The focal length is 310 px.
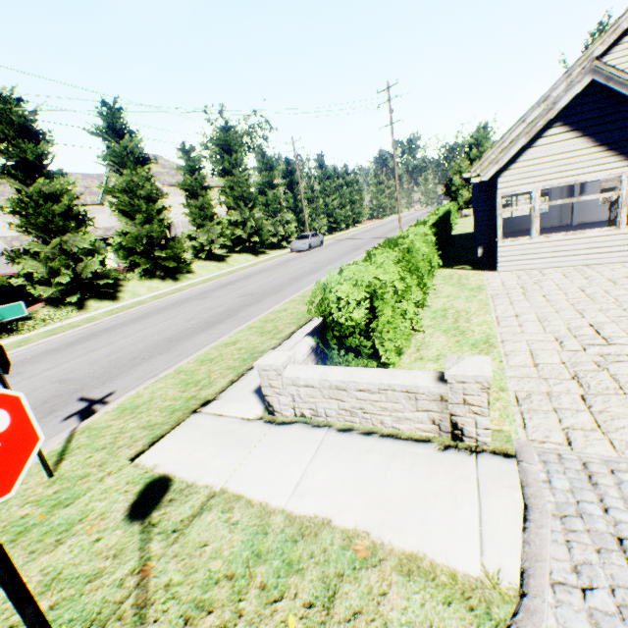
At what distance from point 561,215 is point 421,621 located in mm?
22585

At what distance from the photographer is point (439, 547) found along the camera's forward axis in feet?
8.23

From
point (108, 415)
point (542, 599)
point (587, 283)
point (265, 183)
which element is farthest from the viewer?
point (265, 183)

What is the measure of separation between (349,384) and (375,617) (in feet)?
7.06

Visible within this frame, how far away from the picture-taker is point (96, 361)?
349 inches

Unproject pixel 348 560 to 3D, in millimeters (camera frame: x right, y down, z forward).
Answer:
(280, 1985, 2525)

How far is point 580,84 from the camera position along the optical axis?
8109 millimetres

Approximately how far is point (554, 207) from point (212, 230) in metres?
23.7

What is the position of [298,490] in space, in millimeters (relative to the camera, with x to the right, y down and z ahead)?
(-159, 1839, 3279)

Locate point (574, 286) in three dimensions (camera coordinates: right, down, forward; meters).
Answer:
(6.74, -0.72, 8.12)

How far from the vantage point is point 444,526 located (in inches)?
105

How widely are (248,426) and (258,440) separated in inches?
15.5

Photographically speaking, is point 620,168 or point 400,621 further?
point 620,168

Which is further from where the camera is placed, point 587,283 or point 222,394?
point 587,283

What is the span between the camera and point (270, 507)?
3.13 m

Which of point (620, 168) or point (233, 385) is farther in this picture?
point (620, 168)

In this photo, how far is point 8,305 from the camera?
3830 millimetres

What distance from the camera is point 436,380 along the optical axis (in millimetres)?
3525

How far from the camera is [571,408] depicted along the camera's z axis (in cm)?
388

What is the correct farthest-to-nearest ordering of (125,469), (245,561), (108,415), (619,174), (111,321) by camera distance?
(111,321) > (619,174) > (108,415) > (125,469) > (245,561)

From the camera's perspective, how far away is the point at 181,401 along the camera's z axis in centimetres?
555

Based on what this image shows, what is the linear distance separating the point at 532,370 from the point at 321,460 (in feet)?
11.7

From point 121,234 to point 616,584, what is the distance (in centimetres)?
2508
